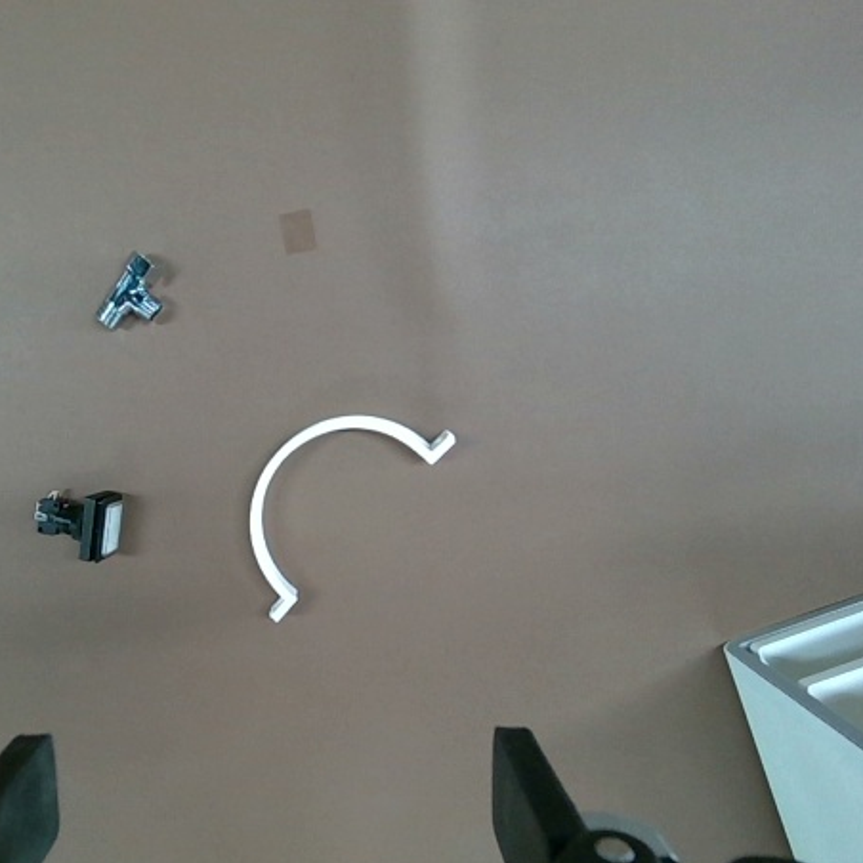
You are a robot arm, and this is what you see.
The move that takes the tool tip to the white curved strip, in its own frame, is nine centimetres to the right, four centimetres up and forty centimetres forward.
